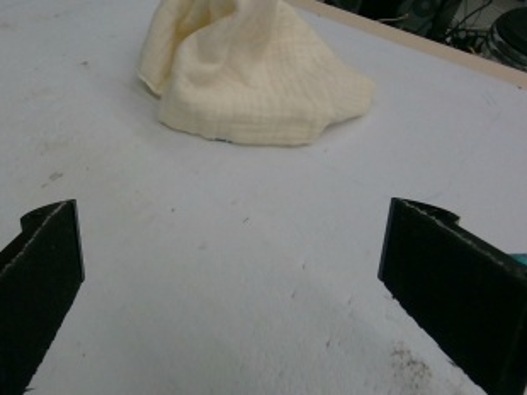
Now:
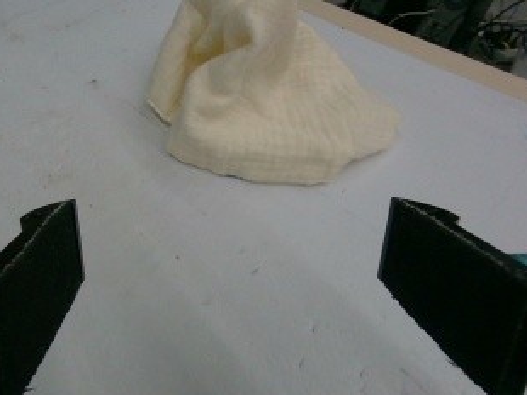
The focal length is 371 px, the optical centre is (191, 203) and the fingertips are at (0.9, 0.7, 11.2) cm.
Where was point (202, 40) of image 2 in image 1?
[189, 15]
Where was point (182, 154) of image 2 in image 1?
[173, 120]
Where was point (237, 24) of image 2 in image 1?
out of view
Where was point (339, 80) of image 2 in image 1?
[317, 54]
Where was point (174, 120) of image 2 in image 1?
[164, 92]
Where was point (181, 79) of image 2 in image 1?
[169, 53]
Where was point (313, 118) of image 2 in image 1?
[295, 85]
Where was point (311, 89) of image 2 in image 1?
[292, 62]
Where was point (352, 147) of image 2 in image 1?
[332, 109]
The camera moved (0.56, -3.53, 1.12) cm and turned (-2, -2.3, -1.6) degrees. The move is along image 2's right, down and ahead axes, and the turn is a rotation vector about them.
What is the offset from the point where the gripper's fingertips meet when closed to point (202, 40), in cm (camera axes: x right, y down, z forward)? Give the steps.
Match in image 1: (189, 15)
Lens distortion: small
With the camera's turn undone = (189, 15) rotated by (2, 2.3, 1.6) degrees = (210, -2)
Disparity in y = -2 - 40 = -42 px
Pixels from centre = -2 - 203 = -205 px
Depth = (focal length * move down - pixels from centre * move ahead) / disparity = (371 * (-3.53) - (-205) * 1.12) / (-42) = (-1309.63 - (-229.6)) / (-42) = -1080.03 / (-42) = 25.7 cm
Right of the camera = (x - centre x) * depth / focal length = (202 - 191) * 25.7 / 371 = 0.8 cm
Down from the camera = (y - centre y) * depth / focal length = (40 - 203) * 25.7 / 371 = -11.3 cm
Offset = (right, down, depth) - fingertips = (0.8, -11.3, 25.7) - (0.9, 0.7, 11.2) = (-0.1, -12.0, 14.5) cm
Between the fingers? no
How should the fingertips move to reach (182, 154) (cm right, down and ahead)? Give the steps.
Match in image 1: (173, 120)
Lens distortion: small
With the camera's turn undone = (173, 120) rotated by (2, 2.3, 1.6) degrees = (190, 106)
Disparity in y = 106 - 154 = -48 px
Pixels from centre = 106 - 203 = -97 px
Depth = (focal length * move down - pixels from centre * move ahead) / disparity = (371 * (-3.53) - (-97) * 1.12) / (-48) = (-1309.63 - (-108.64)) / (-48) = -1200.99 / (-48) = 25.0 cm
Right of the camera = (x - centre x) * depth / focal length = (182 - 191) * 25.0 / 371 = -0.6 cm
Down from the camera = (y - centre y) * depth / focal length = (154 - 203) * 25.0 / 371 = -3.3 cm
Offset = (right, down, depth) - fingertips = (-0.6, -3.3, 25.0) - (0.9, 0.7, 11.2) = (-1.5, -4.0, 13.8) cm
Between the fingers? no
